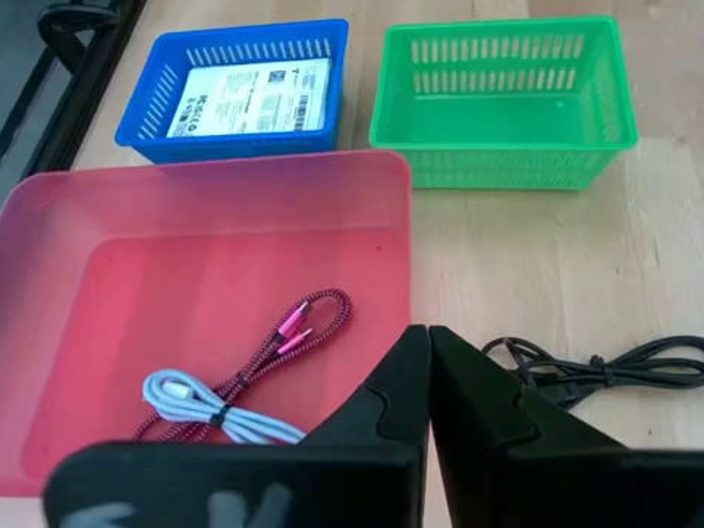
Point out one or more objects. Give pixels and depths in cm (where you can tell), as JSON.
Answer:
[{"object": "white cable", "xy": [213, 411]}, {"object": "white printed packet", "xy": [257, 94], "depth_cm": 36.5}, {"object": "red braided cable", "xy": [286, 338]}]

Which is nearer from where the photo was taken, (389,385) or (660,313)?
(389,385)

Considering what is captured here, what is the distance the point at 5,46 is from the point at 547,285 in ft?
8.760

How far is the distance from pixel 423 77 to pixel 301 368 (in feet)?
0.761

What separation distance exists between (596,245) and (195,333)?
0.261m

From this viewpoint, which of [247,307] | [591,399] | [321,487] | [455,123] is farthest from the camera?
[455,123]

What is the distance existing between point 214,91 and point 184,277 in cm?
14.9

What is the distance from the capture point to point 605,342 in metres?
0.263

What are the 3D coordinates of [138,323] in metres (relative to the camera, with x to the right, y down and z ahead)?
(-0.142, 0.040, 0.321)

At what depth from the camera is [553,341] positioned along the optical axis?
269 millimetres

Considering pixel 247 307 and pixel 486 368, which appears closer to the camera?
pixel 486 368

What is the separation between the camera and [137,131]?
1.125 feet

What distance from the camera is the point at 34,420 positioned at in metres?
0.299

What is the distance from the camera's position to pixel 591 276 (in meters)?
0.283

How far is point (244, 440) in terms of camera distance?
0.826 feet

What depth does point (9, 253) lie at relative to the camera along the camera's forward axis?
0.994 ft

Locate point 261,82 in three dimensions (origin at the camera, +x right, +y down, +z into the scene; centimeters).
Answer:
(-6.9, -13.9, 36.9)

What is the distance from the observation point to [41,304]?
1.059ft
